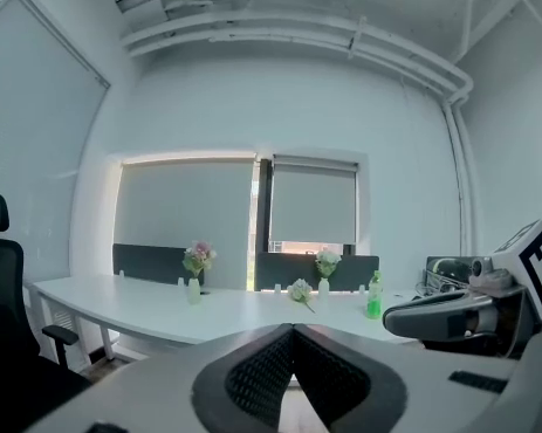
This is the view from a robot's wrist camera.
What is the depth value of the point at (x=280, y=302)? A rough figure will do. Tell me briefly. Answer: Close to 0.85 m.
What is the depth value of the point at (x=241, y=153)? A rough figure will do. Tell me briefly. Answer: Close to 1.36 m.
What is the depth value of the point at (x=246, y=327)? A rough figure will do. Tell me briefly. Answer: Close to 0.57 m.
